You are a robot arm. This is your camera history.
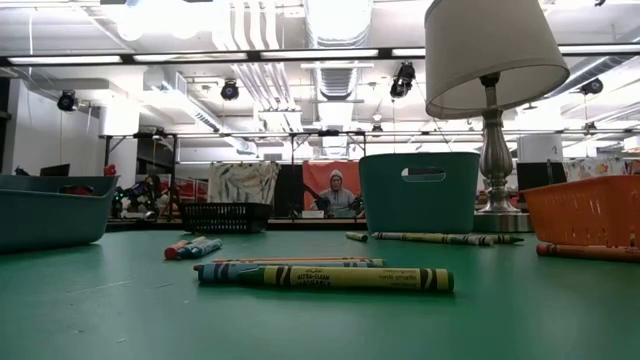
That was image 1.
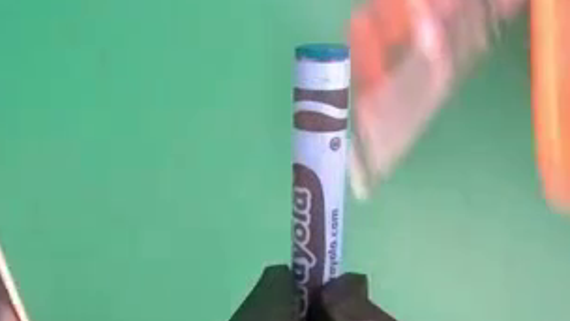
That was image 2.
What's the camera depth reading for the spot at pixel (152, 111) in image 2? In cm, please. 22.1 centimeters
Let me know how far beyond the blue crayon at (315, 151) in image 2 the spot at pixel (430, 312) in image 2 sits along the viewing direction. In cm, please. 11.9 centimeters
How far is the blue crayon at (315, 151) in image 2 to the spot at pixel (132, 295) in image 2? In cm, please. 16.3 centimeters
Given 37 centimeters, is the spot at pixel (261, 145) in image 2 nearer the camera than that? yes
